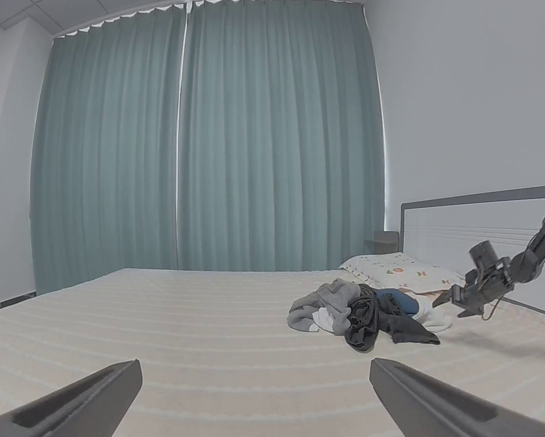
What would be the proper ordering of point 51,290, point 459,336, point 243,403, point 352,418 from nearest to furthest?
point 352,418 → point 243,403 → point 459,336 → point 51,290

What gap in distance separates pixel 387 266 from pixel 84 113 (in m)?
2.71

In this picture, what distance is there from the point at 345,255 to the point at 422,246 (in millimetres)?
699

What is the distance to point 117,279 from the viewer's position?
1208mm

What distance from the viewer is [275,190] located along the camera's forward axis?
6.329 ft

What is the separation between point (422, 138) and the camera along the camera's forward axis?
142.6 cm

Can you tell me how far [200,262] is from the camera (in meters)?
1.89

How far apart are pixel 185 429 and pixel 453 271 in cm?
129.4

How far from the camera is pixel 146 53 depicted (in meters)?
1.90

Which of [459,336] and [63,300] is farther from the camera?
[63,300]

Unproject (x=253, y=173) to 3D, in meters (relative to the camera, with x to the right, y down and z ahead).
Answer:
(-0.149, -0.348, 1.922)

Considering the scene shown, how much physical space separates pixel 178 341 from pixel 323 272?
1.17 m

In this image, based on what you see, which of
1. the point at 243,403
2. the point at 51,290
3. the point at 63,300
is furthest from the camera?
the point at 51,290

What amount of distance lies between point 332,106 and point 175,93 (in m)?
1.31

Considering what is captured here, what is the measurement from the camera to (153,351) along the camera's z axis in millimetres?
510

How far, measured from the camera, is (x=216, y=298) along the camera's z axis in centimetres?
97.5

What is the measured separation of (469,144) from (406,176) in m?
0.63

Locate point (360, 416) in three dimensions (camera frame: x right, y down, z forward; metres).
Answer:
(0.152, 0.317, 0.321)

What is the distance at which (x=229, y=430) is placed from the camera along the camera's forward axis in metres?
0.29

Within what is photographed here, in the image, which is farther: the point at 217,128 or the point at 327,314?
the point at 217,128

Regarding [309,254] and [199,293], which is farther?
[309,254]

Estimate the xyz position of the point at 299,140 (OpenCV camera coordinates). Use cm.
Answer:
(21.3, -62.1, 194.6)

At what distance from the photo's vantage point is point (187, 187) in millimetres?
1892
